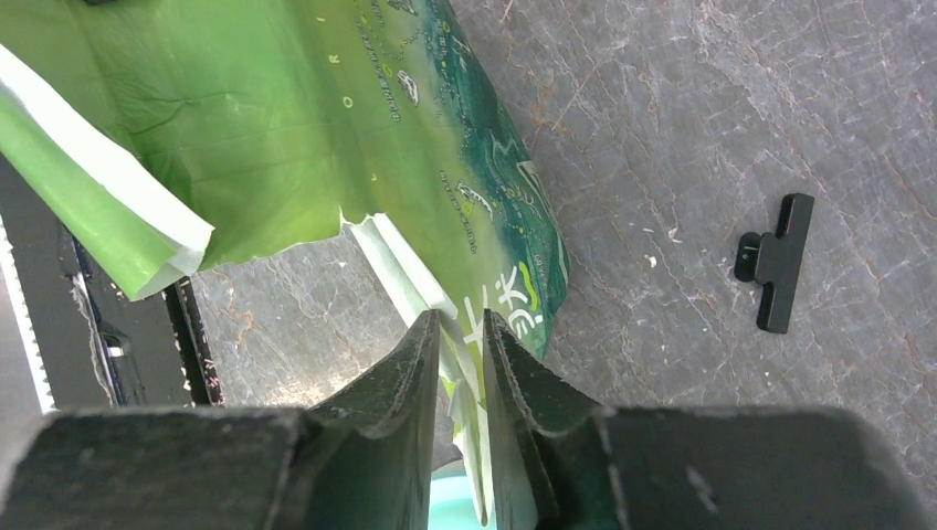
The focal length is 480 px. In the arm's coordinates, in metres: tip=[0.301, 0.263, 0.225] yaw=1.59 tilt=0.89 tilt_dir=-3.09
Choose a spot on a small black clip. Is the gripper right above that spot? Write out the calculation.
Small black clip: at (769, 258)
Spot straight below the gripper: (463, 315)
Gap right in the picture ≈ 0.205 m
Gap up in the picture ≈ 0.022 m
Picture right, in the arm's axes = (cos(yaw), sin(yaw)) = (cos(1.59), sin(1.59)) = (-0.019, 1.000)
Picture up, in the arm's axes = (-sin(yaw), cos(yaw)) = (-1.000, -0.019)
Move = gap right * picture right + gap up * picture up = 0.205 * (-0.019, 1.000) + 0.022 * (-1.000, -0.019) = (-0.026, 0.205) m
New position = tip + move = (0.301, 0.263) + (-0.026, 0.205) = (0.275, 0.468) m
Length of the move = sqrt((-0.026)^2 + 0.205^2) = 0.207 m
Lined up (within 0.02 m)? 0.207 >= 0.02, so no
